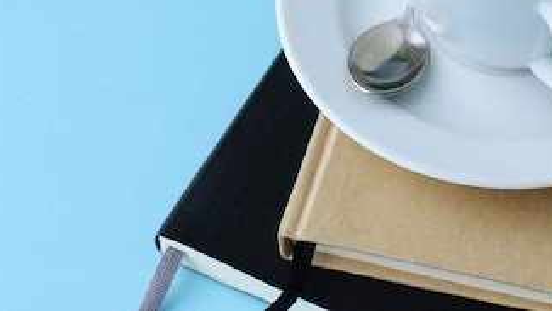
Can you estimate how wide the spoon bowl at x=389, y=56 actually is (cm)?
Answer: 2.8 cm.
